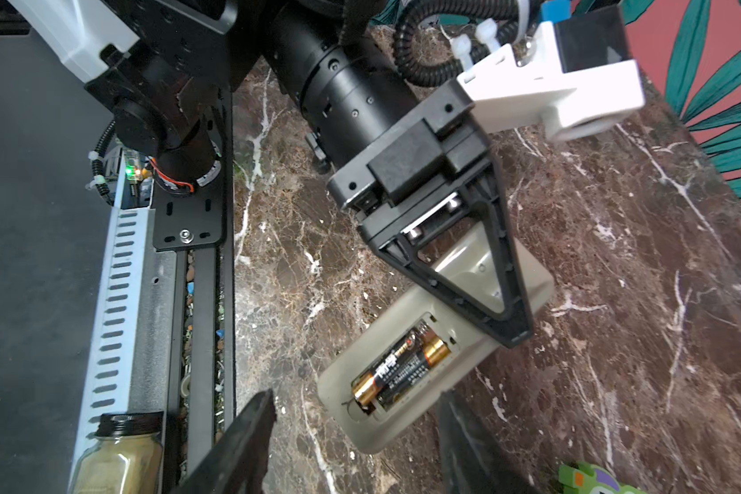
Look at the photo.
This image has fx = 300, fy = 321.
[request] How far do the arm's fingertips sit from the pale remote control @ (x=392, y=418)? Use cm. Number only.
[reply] 7.4
